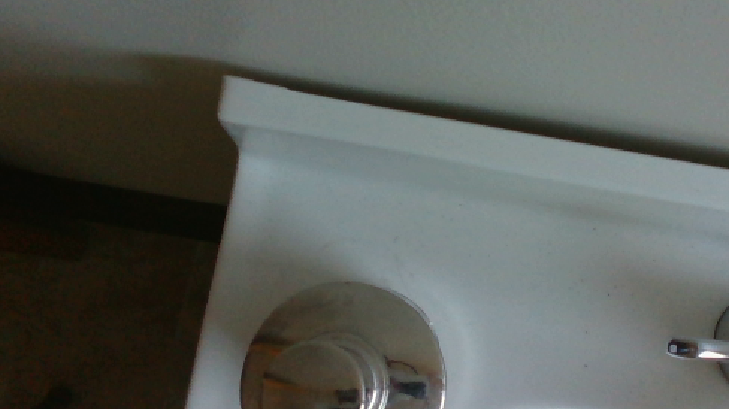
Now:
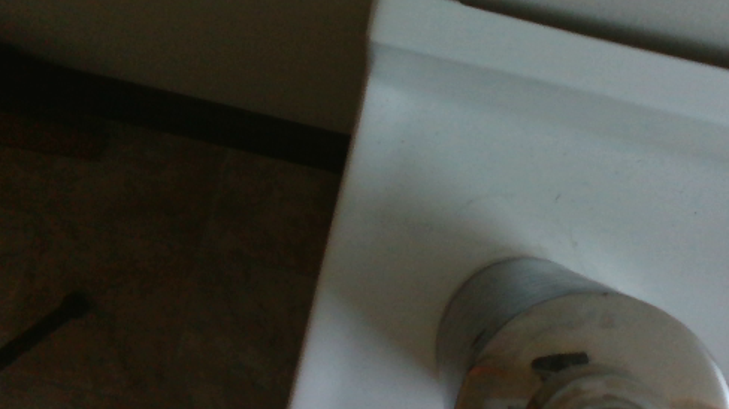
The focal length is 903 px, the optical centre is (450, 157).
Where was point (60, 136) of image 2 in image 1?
[40, 237]
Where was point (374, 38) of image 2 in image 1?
[223, 118]
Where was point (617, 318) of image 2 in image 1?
[355, 299]
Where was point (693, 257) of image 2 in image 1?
[507, 280]
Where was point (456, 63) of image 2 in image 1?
[287, 135]
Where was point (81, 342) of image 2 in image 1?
out of view
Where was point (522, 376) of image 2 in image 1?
[284, 341]
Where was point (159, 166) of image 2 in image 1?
[135, 261]
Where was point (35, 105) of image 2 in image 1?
[16, 209]
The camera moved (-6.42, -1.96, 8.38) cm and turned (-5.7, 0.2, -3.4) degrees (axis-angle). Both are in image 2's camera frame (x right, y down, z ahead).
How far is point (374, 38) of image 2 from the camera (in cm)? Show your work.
Same point in image 1: (223, 118)
Lens distortion: small
Without the rotation = (223, 118) rotated by (5.7, -0.2, 3.4) degrees = (223, 14)
Disparity in x = 223 − 374 = -151 px
Pixels from centre = 223 − 450 = -227 px
Depth = (focal length × move right − pixels from centre × move ahead) / disparity = (903 × (-6.42) − (-227) × 8.38) / (-151) = (-5797.26 − (-1902.26)) / (-151) = -3895 / (-151) = 25.8 cm
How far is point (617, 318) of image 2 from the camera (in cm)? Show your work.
Same point in image 1: (355, 299)
Lens distortion: small
Without the rotation = (355, 299) rotated by (5.7, -0.2, 3.4) degrees = (347, 202)
Disparity in x = 347 − 617 = -270 px
Pixels from centre = 347 − 450 = -103 px
Depth = (focal length × move right − pixels from centre × move ahead) / disparity = (903 × (-6.42) − (-103) × 8.38) / (-270) = (-5797.26 − (-863.14)) / (-270) = -4934.12 / (-270) = 18.3 cm
